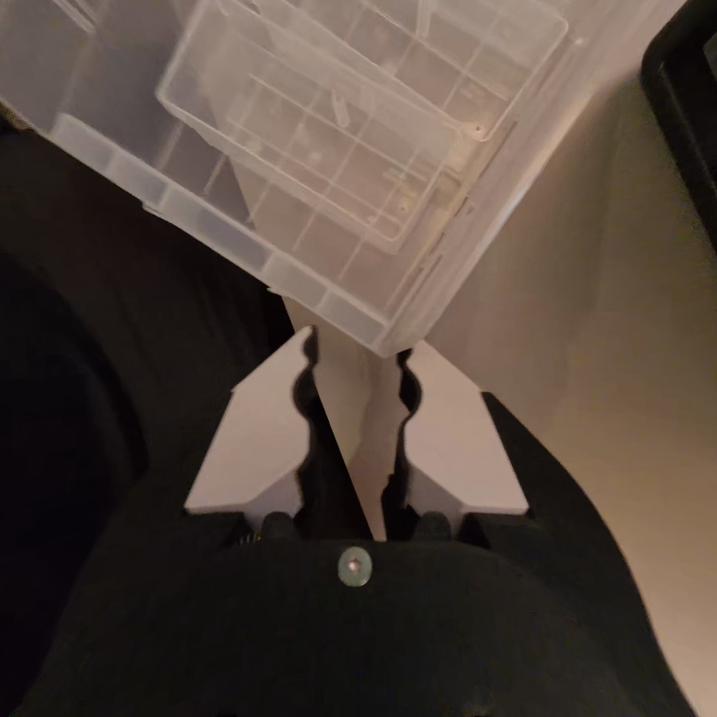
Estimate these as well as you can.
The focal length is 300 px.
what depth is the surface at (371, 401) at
approx. 19.6 centimetres

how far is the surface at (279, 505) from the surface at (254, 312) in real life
approx. 15.8 centimetres

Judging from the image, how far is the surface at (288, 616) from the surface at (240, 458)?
approx. 3.6 centimetres

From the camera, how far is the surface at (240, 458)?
approx. 7.2 centimetres

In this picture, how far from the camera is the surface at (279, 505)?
approx. 6.7 centimetres

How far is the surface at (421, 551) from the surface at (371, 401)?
approx. 14.4 centimetres

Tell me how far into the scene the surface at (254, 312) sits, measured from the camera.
approx. 20.2 centimetres

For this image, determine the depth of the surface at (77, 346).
approx. 19.7 centimetres

